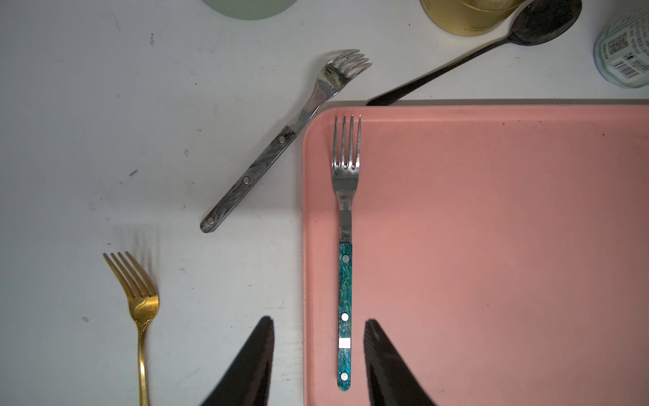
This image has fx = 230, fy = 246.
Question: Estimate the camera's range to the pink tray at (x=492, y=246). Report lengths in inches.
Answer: 8.2 in

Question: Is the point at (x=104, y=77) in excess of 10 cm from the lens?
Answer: Yes

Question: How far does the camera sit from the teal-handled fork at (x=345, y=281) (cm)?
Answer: 19.6 cm

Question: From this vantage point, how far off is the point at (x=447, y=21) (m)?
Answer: 0.211 m

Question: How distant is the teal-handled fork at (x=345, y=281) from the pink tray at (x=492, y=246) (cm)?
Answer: 13.8 cm

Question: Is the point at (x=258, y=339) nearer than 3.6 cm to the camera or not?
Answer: No

